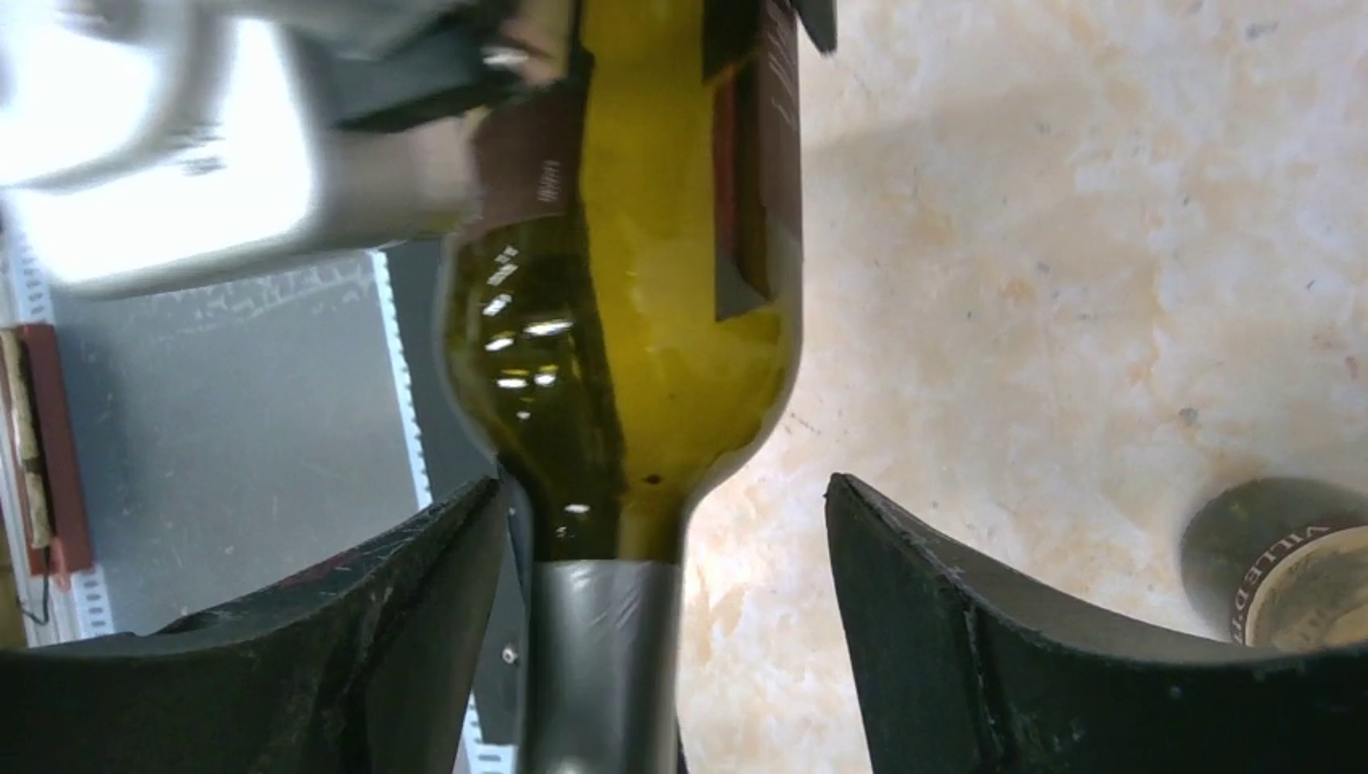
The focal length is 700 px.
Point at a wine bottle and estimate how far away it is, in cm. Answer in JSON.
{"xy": [620, 291], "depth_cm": 11.4}
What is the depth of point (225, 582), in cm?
50.8
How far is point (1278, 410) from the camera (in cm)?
28.0
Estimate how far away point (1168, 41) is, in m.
0.28
